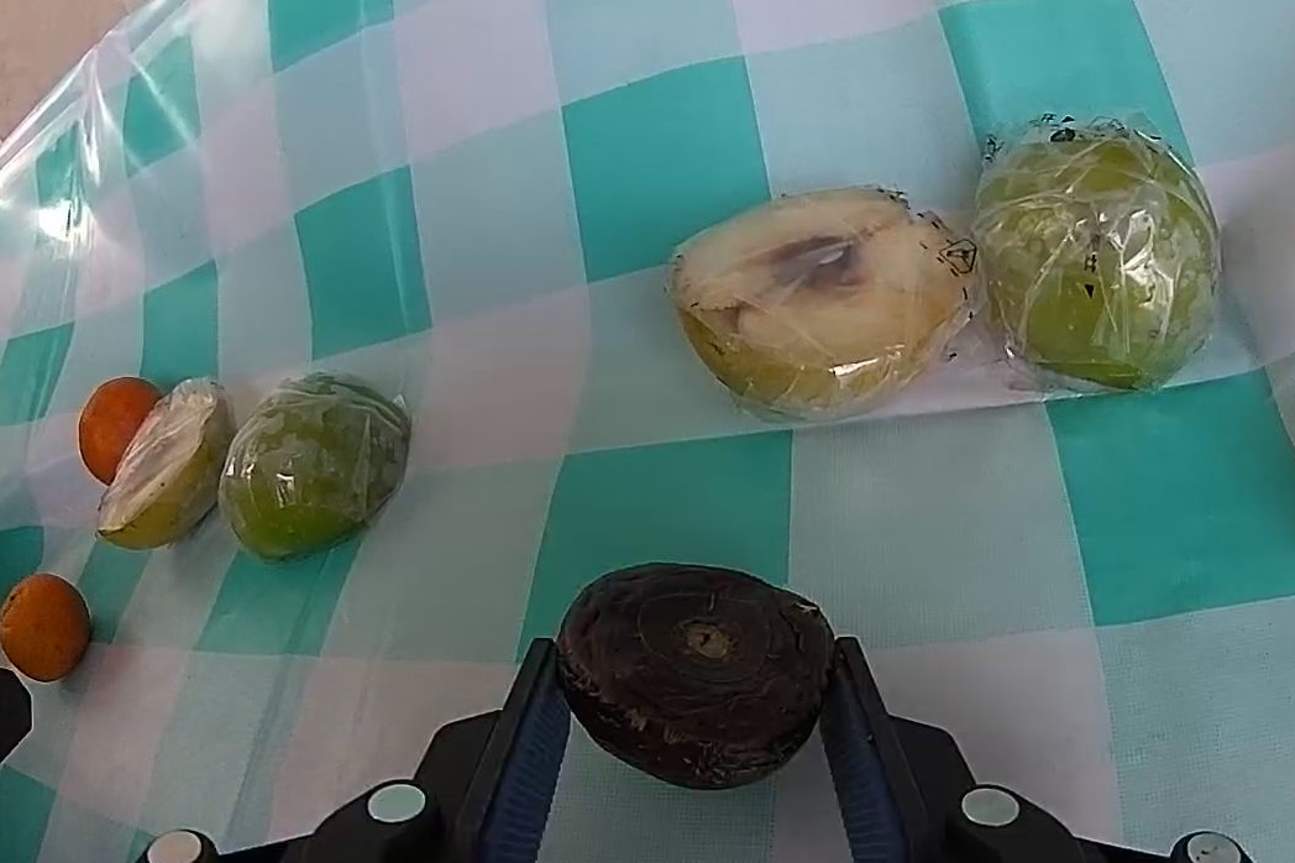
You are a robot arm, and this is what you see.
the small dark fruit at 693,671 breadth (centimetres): 4
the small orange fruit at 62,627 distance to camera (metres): 0.19
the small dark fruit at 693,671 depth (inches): 4
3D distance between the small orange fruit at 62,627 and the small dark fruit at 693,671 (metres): 0.24
